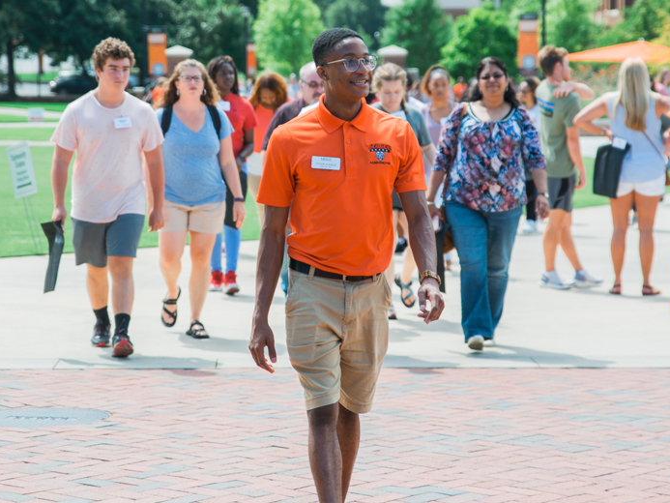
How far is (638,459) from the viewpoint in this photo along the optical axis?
26.8 ft

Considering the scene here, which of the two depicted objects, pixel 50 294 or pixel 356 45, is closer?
pixel 356 45

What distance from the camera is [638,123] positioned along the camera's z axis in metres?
15.0

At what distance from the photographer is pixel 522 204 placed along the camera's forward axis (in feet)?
40.4

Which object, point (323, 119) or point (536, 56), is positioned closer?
point (323, 119)

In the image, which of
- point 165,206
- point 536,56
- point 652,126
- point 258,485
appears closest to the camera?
point 258,485

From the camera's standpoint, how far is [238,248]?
16.2m

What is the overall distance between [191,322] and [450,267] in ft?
20.6

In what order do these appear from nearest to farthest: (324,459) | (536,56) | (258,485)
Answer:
(324,459), (258,485), (536,56)

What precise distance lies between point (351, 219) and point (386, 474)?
1.96 meters

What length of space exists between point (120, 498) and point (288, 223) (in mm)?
1390

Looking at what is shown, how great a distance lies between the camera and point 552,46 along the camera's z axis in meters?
16.7

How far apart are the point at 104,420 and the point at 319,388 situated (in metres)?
3.31

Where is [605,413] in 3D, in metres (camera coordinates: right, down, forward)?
(1.45, 0.87, 9.56)

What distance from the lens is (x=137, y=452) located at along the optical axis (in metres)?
8.31

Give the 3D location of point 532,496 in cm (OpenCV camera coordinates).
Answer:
(80, 100, 729)

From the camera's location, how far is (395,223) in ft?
46.9

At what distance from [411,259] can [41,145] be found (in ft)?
117

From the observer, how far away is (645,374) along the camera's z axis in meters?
11.2

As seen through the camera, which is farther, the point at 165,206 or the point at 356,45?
the point at 165,206

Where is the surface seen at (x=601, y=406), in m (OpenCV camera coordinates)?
(1.46, 0.85, 9.81)

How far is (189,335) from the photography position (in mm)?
13071

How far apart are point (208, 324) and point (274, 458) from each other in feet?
18.8
